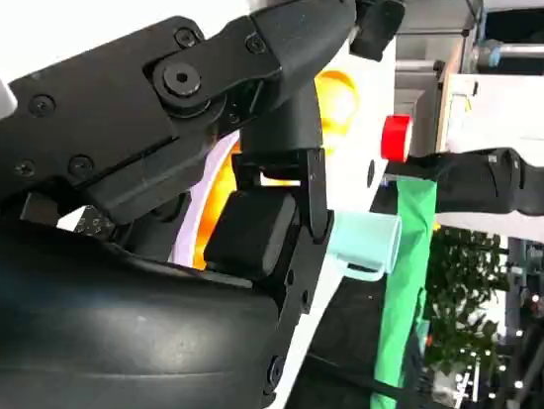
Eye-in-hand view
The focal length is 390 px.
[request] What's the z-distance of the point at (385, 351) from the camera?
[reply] Roughly 0.864 m.
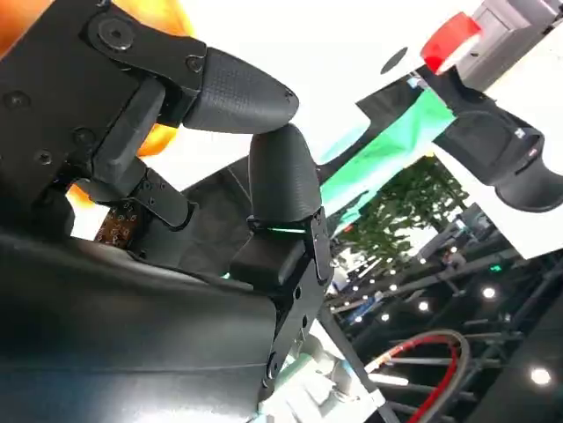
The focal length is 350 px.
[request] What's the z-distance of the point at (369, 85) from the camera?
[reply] Roughly 0.597 m.
